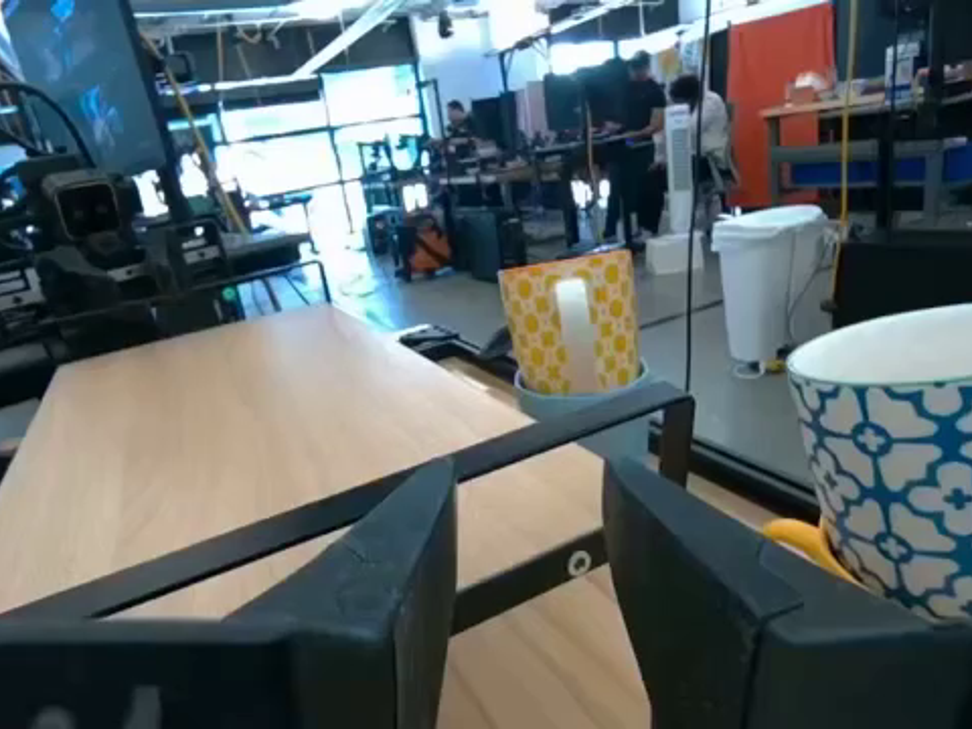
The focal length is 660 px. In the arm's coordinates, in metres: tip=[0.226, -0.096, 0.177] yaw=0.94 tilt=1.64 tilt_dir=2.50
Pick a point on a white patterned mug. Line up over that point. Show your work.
White patterned mug: pixel (962, 406)
Spot straight below the gripper: (571, 715)
Gap right in the picture ≈ 0.112 m
Gap up in the picture ≈ 0.058 m
Picture right, in the arm's axes = (cos(yaw), sin(yaw)) = (cos(0.94), sin(0.94)) = (0.590, 0.808)
Picture up, in the arm's axes = (-sin(yaw), cos(yaw)) = (-0.808, 0.590)
Move = gap right × picture right + gap up × picture up = 0.112 × (0.590, 0.808) + 0.058 × (-0.808, 0.590) = (0.019, 0.125) m
New position = tip + move = (0.226, -0.096) + (0.019, 0.125) = (0.245, 0.029) m
Length of the move = √(0.019² + 0.125²) = 0.126 m
Lined up before the move (within 0.02 m)? 0.126 ≥ 0.02, so no
